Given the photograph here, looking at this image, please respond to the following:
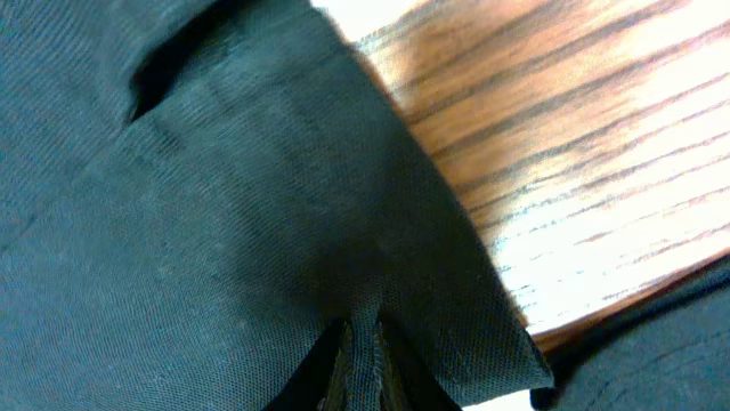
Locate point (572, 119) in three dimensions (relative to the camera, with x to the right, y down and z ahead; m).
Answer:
(0.042, -0.017, 0.074)

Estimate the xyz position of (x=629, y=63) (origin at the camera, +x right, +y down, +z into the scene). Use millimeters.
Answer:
(50, -26, 69)

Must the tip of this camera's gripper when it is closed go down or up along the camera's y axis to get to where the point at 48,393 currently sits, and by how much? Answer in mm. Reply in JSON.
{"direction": "down", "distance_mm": 26}

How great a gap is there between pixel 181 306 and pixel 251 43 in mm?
68

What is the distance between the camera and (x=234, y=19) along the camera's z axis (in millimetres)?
73

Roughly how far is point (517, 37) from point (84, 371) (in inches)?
5.78

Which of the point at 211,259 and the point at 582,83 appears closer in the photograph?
the point at 582,83

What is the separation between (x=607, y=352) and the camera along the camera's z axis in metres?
0.092

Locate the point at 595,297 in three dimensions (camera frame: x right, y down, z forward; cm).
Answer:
(5.7, 2.3, 8.9)

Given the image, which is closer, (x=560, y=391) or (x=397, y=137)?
(x=397, y=137)

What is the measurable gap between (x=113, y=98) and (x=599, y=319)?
12.4 centimetres

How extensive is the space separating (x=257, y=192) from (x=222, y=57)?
0.029 metres

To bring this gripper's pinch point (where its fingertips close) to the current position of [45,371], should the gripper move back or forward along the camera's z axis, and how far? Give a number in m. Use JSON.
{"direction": "forward", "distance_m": 0.019}

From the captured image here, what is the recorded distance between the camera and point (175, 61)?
77 millimetres

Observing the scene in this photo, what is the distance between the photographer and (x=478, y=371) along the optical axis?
9.6cm

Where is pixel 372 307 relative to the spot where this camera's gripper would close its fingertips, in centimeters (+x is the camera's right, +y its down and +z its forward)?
(0.3, -0.9, -0.3)

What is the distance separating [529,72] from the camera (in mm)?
71

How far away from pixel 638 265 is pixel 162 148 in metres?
0.111

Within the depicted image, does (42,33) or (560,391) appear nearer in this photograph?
(42,33)

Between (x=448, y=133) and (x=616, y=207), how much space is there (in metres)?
0.040

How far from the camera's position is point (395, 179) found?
3.23 inches

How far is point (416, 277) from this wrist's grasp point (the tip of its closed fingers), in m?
0.022

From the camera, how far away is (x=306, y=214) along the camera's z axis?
86 mm

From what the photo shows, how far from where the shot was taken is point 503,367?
9.5 centimetres

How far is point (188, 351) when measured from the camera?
0.336 feet
